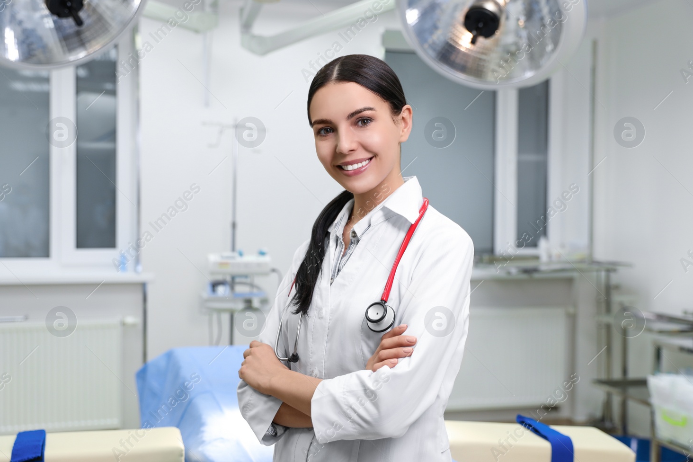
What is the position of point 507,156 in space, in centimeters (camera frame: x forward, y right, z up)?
(366, 96, 44)

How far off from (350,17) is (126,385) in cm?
216

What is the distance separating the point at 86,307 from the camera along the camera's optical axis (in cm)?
312

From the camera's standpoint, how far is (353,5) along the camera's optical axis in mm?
2247

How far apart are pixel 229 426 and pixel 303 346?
708 mm

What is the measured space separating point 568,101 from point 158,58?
2.39 metres

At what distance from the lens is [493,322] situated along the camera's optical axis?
139 inches

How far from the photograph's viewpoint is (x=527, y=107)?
369 centimetres

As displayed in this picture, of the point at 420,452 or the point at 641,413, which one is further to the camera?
the point at 641,413

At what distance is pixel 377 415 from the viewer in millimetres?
852

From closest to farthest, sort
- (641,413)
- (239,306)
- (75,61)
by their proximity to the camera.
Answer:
(75,61)
(239,306)
(641,413)

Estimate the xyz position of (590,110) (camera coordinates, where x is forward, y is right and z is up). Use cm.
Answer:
(364, 146, 72)

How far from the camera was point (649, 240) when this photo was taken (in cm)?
338

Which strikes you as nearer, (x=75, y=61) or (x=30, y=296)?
(x=75, y=61)

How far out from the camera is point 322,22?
7.88ft

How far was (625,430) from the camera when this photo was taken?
3449 millimetres

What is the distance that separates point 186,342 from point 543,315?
2.04 metres

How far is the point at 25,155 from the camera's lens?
3.18 meters

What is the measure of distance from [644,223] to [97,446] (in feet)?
10.1

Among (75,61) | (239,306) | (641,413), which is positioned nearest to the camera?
(75,61)

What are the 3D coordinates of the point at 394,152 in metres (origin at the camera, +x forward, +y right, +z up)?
(1.01, 0.08, 0.13)

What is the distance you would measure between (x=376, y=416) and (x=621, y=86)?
3.34m

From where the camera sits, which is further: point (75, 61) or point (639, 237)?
point (639, 237)
